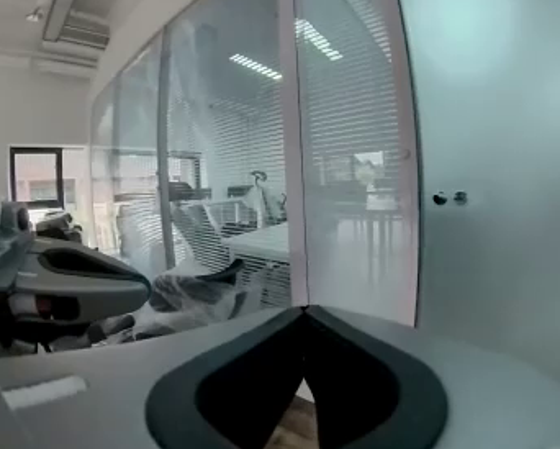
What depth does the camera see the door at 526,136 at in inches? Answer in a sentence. The door at 526,136 is at a depth of 17.1 inches.
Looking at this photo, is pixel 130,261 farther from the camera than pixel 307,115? yes
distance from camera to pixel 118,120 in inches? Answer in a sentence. Seen from the camera, pixel 118,120 lies at a depth of 76.1 inches.
